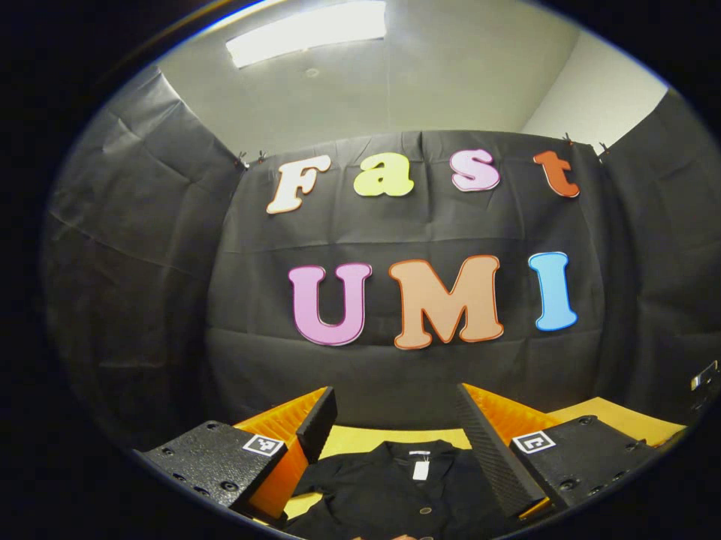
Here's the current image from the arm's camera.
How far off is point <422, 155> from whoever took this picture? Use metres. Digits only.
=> 0.826
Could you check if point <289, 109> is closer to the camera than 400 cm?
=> yes
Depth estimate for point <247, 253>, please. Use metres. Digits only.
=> 0.913
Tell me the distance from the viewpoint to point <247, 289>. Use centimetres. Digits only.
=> 85.7
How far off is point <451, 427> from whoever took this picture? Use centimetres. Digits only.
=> 54.2
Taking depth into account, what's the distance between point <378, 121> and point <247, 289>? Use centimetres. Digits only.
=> 202.3
